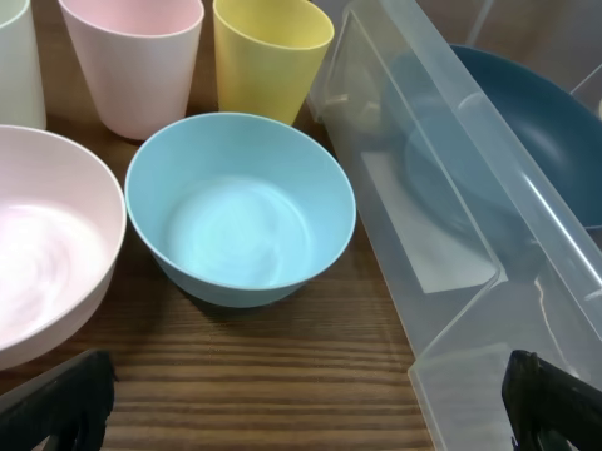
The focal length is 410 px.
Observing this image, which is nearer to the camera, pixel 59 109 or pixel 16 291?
pixel 16 291

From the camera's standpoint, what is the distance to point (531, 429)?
83 millimetres

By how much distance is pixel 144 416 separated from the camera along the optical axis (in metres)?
0.183

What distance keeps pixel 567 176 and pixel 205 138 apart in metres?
0.289

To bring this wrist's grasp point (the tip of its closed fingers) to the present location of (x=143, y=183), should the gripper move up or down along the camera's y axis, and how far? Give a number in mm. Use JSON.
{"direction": "up", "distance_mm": 56}

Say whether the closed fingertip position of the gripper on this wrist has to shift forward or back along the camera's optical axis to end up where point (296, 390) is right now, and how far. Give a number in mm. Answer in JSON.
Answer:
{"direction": "forward", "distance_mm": 109}

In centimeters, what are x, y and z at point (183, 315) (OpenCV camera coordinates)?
(-6.1, 4.7, 21.4)

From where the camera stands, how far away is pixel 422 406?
215 mm

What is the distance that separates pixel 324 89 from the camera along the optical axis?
0.317 m

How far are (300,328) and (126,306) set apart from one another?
0.092m

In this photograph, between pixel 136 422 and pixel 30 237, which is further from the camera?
pixel 30 237

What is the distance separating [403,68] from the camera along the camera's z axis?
0.695ft

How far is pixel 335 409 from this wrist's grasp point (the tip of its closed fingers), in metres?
0.124

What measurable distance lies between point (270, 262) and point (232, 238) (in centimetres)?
2.7

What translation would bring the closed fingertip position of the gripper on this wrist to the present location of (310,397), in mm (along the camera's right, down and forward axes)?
(3, 53, 109)

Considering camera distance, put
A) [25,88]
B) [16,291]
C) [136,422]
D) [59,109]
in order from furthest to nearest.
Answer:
[59,109], [25,88], [16,291], [136,422]

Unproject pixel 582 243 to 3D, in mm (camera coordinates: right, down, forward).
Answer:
(97, 6, 137)

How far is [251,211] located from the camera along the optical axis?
0.263 meters

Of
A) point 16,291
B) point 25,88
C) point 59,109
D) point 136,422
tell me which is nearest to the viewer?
point 136,422

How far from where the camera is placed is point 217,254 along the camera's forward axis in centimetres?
23.9

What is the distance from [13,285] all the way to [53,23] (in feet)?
0.790

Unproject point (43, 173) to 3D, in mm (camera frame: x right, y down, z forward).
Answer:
(-137, -28, 218)

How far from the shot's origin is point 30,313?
19.6 centimetres

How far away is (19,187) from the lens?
221 mm

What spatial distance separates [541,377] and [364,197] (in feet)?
0.685

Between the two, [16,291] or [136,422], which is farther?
[16,291]

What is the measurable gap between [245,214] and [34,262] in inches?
4.56
